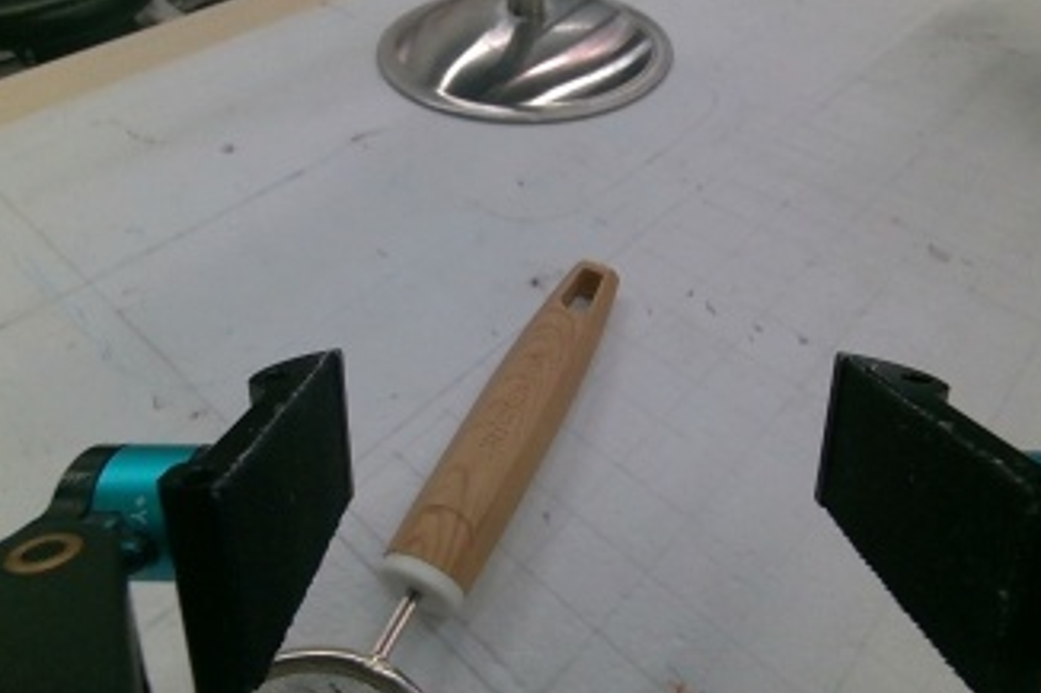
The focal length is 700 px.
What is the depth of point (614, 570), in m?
0.173
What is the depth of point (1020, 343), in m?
0.222
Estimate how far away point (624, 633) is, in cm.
16.3
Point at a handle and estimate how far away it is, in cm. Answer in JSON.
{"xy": [512, 432], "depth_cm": 17.9}
